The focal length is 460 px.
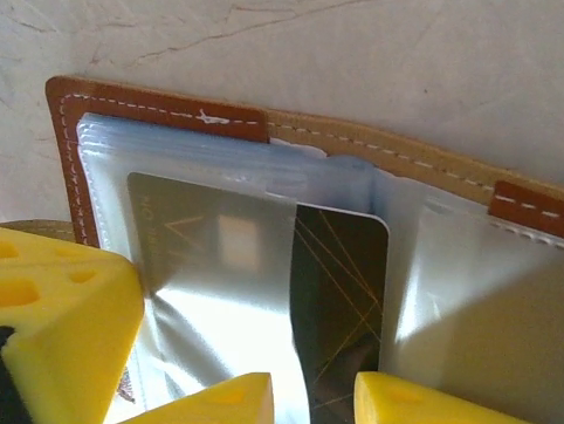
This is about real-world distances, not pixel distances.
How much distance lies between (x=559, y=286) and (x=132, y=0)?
92 mm

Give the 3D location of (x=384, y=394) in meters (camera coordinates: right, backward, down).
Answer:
(0.017, -0.076, 0.031)

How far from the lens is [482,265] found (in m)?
0.069

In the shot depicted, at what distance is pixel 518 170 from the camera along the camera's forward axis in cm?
7.0

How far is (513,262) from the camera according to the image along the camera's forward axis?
6.7 centimetres

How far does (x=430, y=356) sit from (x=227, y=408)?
0.118ft

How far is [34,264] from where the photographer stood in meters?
0.092

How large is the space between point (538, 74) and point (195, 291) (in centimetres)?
7.7

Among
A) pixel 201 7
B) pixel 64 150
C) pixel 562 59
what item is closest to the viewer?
pixel 562 59

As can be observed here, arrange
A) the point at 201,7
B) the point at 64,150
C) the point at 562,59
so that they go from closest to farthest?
the point at 562,59, the point at 201,7, the point at 64,150

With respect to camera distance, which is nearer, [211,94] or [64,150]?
[211,94]

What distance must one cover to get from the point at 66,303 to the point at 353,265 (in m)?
0.051

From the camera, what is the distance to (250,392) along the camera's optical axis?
79 millimetres

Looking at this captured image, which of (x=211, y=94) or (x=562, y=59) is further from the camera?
(x=211, y=94)

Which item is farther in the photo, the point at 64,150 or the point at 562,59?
the point at 64,150

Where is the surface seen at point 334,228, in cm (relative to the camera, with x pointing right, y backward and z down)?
(0.9, -8.0, 0.3)

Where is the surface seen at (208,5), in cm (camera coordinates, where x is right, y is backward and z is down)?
(-1.3, -8.5, -3.8)

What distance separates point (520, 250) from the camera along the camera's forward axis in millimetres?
66

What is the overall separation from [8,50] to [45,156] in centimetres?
2.7

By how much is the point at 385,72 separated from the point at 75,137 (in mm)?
75

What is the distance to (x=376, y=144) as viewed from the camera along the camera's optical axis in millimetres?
78

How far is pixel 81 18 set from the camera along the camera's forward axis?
0.101m

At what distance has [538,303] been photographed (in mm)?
67
